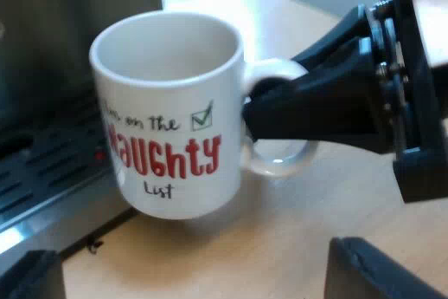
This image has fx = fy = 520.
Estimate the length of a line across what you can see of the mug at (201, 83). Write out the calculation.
Actual size ~ 11.5 cm
Endpoints: (186, 12), (227, 201)
Apparent size = sqrt((227 - 186)**2 + (201 - 12)**2) = 193 px
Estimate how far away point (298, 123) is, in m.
0.273
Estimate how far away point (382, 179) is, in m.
0.473
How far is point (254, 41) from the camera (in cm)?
65.6
